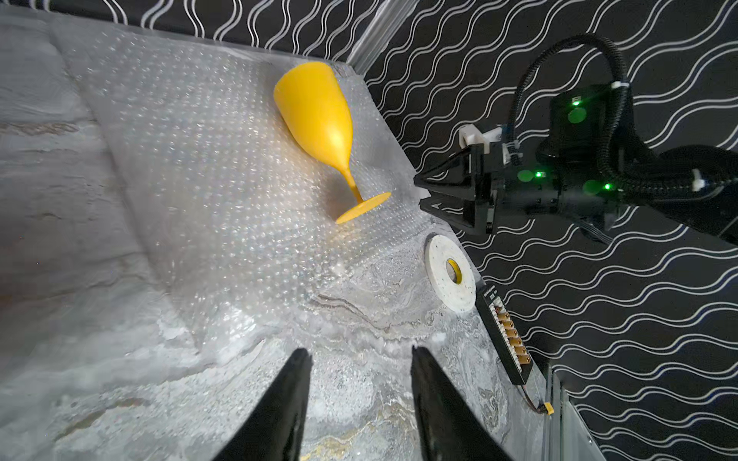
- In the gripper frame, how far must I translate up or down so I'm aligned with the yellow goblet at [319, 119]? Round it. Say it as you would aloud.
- Five centimetres up
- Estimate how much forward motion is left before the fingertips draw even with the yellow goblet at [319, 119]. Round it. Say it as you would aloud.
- Twenty-six centimetres
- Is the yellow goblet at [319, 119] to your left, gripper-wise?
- Yes
